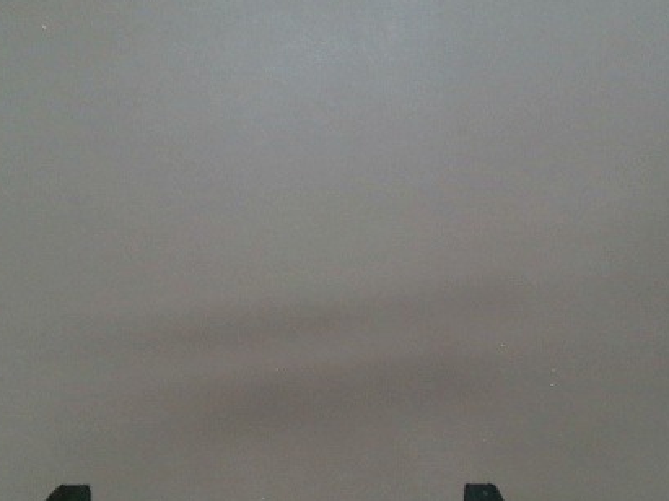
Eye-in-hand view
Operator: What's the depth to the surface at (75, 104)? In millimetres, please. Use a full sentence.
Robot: The depth of the surface at (75, 104) is 614 millimeters.
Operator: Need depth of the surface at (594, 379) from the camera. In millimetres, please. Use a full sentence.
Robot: The surface at (594, 379) lies at roughly 666 millimeters from the camera.
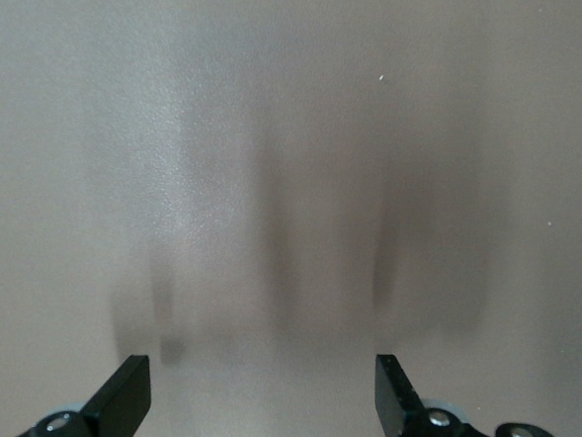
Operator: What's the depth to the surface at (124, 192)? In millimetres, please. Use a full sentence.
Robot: The depth of the surface at (124, 192) is 152 millimeters.
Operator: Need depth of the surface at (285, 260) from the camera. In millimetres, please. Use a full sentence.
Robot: The surface at (285, 260) lies at roughly 160 millimeters from the camera.
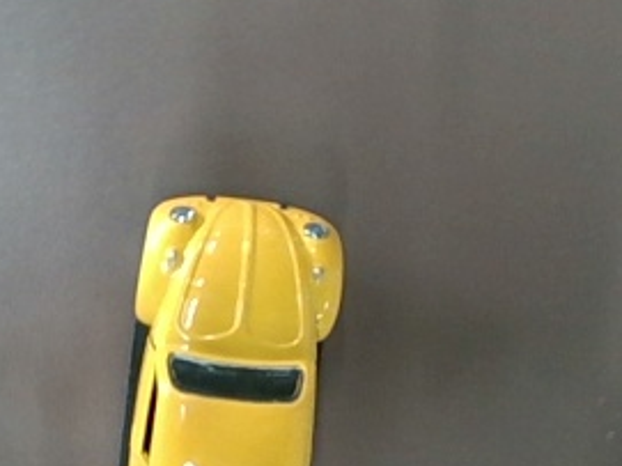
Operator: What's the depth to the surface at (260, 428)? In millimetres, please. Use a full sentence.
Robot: The depth of the surface at (260, 428) is 192 millimeters.
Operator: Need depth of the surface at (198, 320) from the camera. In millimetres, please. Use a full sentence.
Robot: The surface at (198, 320) lies at roughly 196 millimeters from the camera.
